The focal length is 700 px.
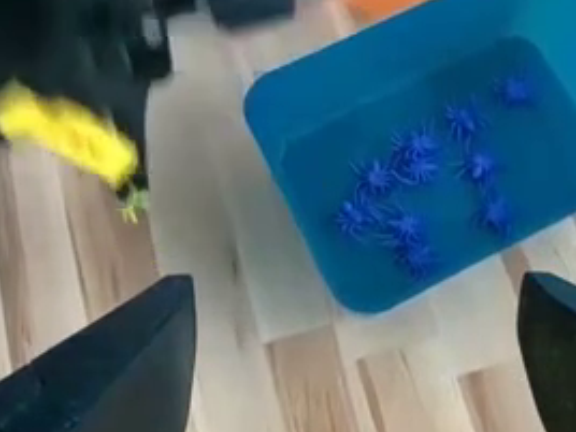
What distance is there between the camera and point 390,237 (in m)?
0.372

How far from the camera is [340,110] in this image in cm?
39.1

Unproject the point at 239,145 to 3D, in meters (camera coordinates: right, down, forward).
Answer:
(-0.027, -0.041, 0.399)

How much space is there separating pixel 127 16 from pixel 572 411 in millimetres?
216

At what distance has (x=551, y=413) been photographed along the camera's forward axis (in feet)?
0.312

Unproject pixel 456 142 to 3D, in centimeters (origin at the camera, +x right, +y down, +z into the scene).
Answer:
(9.4, -4.1, 38.3)

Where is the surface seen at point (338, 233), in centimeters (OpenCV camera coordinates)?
(2.7, 0.9, 37.6)

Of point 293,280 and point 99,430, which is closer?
point 99,430

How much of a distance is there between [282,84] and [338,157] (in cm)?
6.2

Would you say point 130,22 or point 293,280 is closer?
point 130,22

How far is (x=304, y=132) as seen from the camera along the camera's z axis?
1.283ft

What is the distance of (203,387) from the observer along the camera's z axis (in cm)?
36.4

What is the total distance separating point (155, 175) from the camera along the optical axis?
398 millimetres

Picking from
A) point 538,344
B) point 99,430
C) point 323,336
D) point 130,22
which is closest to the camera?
point 99,430

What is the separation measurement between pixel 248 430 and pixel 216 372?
0.109 ft

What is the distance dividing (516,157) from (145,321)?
0.329 meters

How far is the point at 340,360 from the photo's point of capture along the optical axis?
1.191ft

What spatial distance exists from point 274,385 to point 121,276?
0.335 ft

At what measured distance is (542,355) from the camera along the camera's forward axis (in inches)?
3.83

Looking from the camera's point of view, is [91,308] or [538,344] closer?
[538,344]

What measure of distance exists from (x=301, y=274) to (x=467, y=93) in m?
0.139

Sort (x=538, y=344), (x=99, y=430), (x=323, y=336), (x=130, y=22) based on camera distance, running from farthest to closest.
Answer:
(x=323, y=336), (x=130, y=22), (x=538, y=344), (x=99, y=430)

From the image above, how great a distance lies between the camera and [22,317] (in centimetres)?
38.2
